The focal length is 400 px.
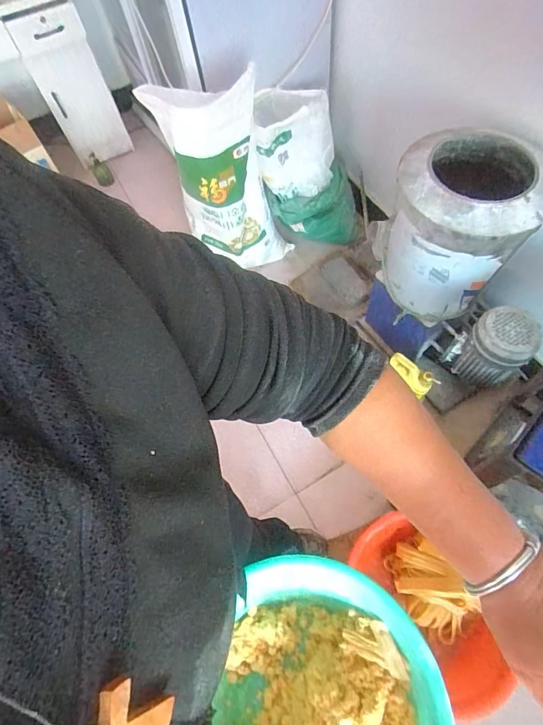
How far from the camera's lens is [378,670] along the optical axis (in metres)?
0.656

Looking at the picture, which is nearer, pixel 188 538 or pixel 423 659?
pixel 188 538

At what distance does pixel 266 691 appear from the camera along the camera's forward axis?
0.718 m

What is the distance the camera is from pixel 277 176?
1410mm

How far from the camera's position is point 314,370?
0.294 m

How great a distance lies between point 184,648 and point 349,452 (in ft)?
0.605

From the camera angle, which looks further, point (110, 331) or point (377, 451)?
point (377, 451)

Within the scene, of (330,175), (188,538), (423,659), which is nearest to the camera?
(188,538)

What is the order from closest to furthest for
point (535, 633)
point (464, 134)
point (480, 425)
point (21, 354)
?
point (21, 354) < point (535, 633) < point (464, 134) < point (480, 425)

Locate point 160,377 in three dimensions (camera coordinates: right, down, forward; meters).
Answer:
(-0.051, 0.006, 0.186)

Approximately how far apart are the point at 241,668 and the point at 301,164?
139.7 centimetres

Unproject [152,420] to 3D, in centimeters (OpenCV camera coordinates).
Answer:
(-5.6, 2.7, 19.1)

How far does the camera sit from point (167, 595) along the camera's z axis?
18.2 cm

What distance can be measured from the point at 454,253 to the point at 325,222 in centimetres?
70.3

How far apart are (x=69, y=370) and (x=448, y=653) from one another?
1.196 meters

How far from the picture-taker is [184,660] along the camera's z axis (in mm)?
183

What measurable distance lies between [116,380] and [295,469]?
3.870 feet

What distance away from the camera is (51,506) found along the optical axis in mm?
145

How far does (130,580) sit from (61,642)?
0.101ft

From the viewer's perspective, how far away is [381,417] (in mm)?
301

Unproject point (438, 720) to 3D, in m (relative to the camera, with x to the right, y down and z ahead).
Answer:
(0.237, 0.504, 0.576)

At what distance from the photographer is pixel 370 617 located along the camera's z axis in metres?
0.682

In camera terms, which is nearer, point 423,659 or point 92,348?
point 92,348
